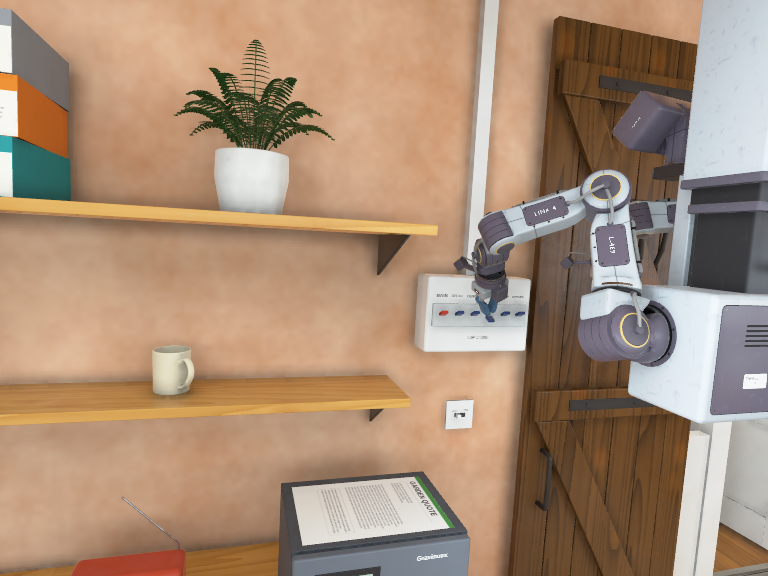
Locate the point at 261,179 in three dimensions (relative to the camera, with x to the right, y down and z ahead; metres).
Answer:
(-0.240, -0.212, 0.956)

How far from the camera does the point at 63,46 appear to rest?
104.7cm

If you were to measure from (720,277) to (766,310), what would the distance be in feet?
0.288

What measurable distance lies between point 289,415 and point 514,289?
0.681m

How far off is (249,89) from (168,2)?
0.243 m

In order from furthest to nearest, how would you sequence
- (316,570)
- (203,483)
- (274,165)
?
(203,483) > (274,165) > (316,570)

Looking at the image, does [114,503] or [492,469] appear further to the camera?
[492,469]

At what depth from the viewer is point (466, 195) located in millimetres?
1337

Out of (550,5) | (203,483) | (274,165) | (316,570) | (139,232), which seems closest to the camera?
(316,570)

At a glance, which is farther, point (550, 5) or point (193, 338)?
point (550, 5)

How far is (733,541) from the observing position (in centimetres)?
255.7

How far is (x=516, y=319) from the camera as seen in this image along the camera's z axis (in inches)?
51.81

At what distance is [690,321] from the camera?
0.788m

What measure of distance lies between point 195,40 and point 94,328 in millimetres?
699

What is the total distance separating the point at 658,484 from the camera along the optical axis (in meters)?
1.560

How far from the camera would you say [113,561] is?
992 mm

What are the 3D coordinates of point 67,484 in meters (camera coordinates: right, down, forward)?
(-0.740, 0.459, 1.141)

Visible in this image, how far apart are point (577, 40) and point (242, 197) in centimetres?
100.1

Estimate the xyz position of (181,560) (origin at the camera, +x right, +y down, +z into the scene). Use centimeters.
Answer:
(-41.9, 56.4, 101.0)

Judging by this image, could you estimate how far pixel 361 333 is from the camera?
1297 mm

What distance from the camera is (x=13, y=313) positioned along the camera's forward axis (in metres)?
1.074

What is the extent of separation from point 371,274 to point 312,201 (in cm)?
24.1
